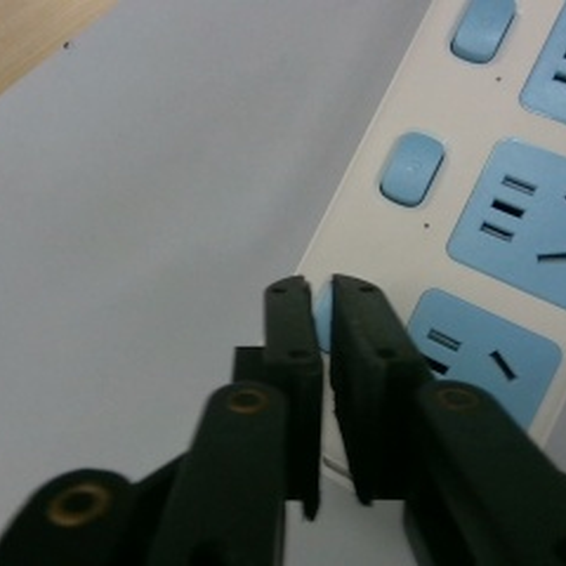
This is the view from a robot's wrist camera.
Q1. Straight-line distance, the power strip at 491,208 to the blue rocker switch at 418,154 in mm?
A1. around 22 mm

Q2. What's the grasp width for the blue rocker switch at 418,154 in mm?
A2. around 12 mm

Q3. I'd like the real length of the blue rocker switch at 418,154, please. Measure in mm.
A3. around 18 mm

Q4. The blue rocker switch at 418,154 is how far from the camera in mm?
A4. around 129 mm

